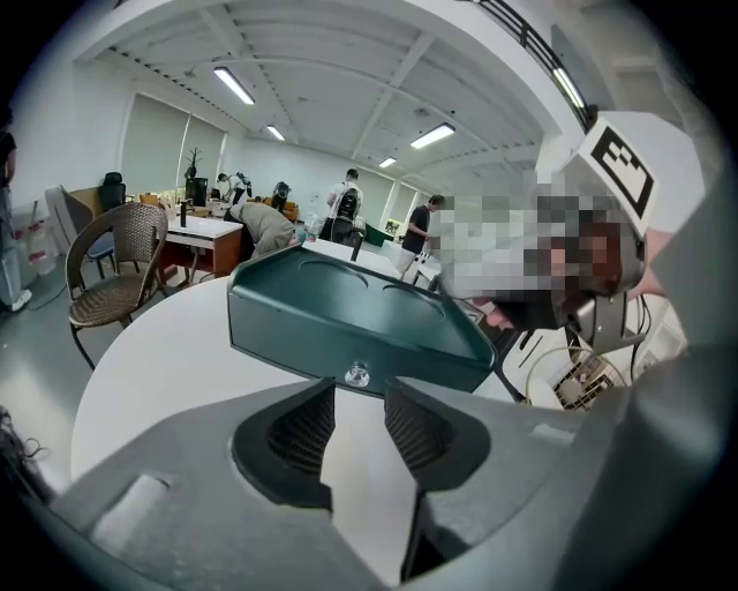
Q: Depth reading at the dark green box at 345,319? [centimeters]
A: 13.4
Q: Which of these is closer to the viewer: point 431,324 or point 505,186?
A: point 431,324
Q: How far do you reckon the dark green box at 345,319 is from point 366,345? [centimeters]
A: 2.6
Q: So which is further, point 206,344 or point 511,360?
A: point 511,360
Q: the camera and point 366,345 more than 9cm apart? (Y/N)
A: Y
